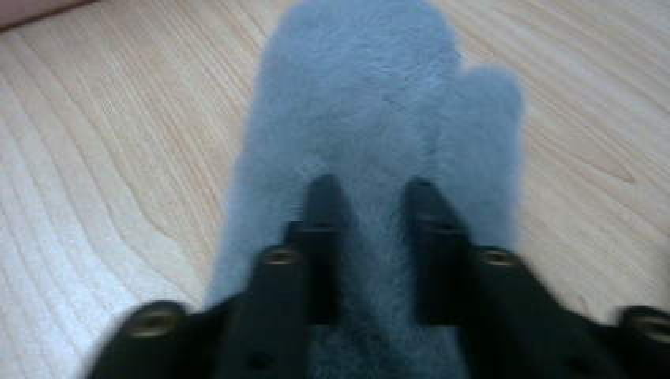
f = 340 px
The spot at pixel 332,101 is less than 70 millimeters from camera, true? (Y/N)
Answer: N
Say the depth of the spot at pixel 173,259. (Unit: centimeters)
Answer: approx. 11 centimeters
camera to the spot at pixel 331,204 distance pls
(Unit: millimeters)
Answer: approx. 87 millimeters
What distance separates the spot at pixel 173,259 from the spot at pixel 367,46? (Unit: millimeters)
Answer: approx. 122 millimeters
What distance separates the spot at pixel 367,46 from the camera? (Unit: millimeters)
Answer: approx. 159 millimeters
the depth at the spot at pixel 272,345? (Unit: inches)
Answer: approx. 2 inches
